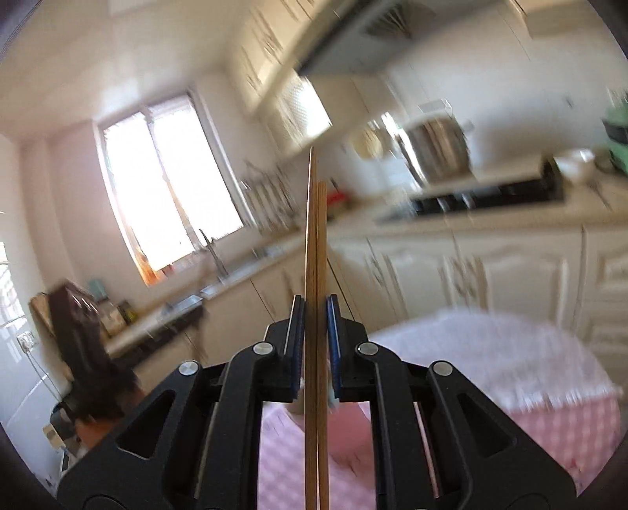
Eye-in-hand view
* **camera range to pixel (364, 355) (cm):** 7.6
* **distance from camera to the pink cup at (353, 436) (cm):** 22.4
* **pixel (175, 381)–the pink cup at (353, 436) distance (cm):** 27.2
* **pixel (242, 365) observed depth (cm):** 6.8
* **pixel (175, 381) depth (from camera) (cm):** 5.7
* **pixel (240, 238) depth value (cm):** 170.0
